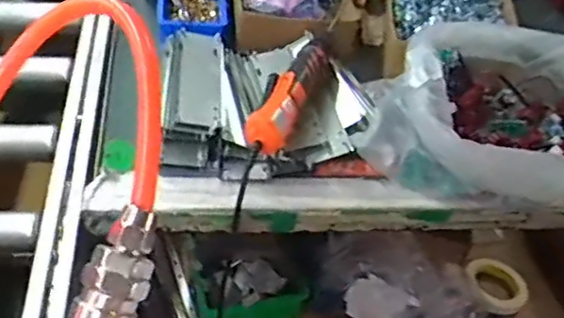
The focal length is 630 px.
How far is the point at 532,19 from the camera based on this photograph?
109.0 cm

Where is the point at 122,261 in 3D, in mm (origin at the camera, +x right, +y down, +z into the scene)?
(-54, 35, 212)

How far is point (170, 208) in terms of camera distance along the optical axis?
70.1cm

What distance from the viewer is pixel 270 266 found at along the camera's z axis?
101.7 cm

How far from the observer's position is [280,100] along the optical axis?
0.73 meters

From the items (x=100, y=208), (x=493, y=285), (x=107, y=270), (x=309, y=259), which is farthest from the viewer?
(x=493, y=285)

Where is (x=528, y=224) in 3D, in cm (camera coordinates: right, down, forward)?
(30.7, 8.1, 78.4)

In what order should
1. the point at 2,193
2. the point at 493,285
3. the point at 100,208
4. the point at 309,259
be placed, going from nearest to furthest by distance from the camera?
the point at 100,208, the point at 309,259, the point at 493,285, the point at 2,193

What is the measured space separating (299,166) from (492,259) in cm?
54.9

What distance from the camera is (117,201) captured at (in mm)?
704

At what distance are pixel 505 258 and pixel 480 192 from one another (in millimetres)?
437

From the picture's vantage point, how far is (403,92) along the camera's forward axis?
31.10 inches

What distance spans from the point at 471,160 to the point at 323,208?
177 millimetres

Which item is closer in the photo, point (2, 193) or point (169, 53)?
point (169, 53)

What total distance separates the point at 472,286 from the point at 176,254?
518 millimetres

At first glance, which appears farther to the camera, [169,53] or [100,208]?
[169,53]

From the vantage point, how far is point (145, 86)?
22.8cm

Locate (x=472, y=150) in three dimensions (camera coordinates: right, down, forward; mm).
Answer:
(215, -10, 714)

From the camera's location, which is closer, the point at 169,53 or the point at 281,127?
the point at 281,127

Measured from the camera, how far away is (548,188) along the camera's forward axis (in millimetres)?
741

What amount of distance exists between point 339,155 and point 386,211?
0.09 metres

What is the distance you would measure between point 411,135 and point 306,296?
396 mm

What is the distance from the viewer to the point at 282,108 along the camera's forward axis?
0.72m
